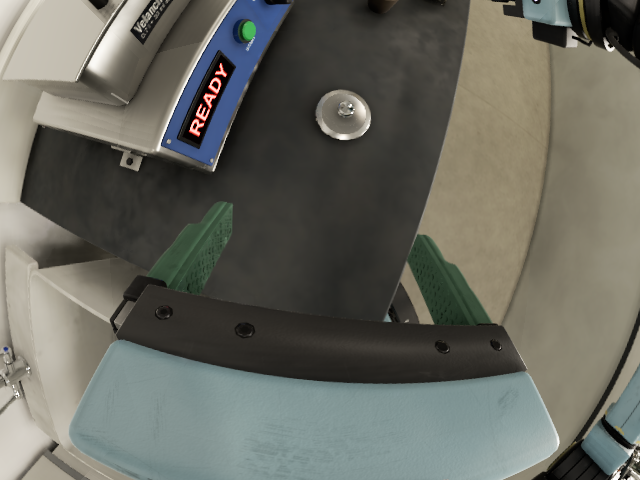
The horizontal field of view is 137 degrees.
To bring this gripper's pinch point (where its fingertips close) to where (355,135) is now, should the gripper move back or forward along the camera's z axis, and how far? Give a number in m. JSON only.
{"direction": "forward", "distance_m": 0.148}

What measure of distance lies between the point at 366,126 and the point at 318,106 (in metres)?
0.063

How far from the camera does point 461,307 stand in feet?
0.323

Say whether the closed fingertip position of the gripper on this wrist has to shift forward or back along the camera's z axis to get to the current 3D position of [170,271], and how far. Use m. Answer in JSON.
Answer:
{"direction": "back", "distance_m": 0.068}

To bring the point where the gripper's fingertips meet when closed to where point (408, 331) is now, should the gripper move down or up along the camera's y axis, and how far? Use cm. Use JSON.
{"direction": "down", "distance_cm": 2.8}

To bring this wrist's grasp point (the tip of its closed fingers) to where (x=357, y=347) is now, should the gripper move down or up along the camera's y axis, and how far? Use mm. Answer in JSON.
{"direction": "down", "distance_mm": 29}

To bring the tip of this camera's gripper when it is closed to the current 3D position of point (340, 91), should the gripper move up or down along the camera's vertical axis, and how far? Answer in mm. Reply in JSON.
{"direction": "up", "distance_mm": 178}

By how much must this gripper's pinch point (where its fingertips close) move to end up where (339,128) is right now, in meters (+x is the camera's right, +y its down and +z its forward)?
(0.020, -0.127, 0.144)

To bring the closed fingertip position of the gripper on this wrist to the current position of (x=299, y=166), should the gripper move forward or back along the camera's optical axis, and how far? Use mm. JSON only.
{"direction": "forward", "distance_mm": 153}

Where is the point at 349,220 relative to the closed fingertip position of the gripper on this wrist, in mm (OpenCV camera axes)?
(32, -19, 164)

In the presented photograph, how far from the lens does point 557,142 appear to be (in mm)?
1158

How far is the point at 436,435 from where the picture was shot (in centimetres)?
4.0

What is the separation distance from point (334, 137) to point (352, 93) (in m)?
0.064

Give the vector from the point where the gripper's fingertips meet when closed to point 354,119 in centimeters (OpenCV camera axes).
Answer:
(3.8, -14.0, 14.4)

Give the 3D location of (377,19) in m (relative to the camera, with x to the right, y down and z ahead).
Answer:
(0.083, -0.319, 0.290)

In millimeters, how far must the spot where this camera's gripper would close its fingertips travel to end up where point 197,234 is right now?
72

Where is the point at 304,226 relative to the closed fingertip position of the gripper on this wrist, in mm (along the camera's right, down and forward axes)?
(-21, -12, 160)

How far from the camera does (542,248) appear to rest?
117.8 cm

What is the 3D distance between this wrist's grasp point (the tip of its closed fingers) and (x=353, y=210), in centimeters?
17.0

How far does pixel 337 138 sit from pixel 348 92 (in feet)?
0.208
